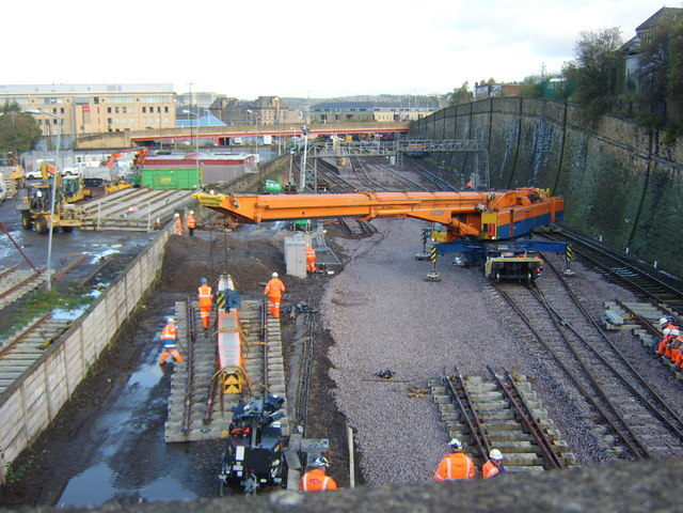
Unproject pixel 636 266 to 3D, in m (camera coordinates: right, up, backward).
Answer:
(10.29, -0.35, -21.94)

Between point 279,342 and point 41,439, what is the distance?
218 inches

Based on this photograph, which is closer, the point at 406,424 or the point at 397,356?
the point at 406,424

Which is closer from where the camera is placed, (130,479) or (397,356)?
(130,479)

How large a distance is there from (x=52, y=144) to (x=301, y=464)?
71.6 meters

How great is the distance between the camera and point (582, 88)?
1241 inches

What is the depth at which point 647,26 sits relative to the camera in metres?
33.0

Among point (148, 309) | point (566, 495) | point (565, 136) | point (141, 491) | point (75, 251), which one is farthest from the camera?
point (565, 136)

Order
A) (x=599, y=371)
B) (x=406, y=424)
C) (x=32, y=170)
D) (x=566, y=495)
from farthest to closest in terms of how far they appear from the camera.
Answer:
(x=32, y=170), (x=599, y=371), (x=406, y=424), (x=566, y=495)

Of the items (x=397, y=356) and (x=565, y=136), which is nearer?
(x=397, y=356)

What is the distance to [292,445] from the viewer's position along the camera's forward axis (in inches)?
395

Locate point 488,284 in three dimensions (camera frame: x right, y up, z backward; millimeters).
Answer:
(4680, -902, -20062)

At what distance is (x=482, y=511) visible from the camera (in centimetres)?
250

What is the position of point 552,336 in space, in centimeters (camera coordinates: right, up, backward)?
(513, -194, -1531)

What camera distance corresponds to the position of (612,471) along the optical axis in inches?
104

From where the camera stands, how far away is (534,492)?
103 inches

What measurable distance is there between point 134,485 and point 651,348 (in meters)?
11.3

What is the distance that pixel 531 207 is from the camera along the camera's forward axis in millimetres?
21797

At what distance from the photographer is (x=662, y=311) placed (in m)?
16.7

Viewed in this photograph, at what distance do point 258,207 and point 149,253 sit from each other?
5191 millimetres

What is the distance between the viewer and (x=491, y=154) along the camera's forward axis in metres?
48.4

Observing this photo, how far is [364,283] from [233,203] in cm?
608

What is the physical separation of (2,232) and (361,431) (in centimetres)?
2434
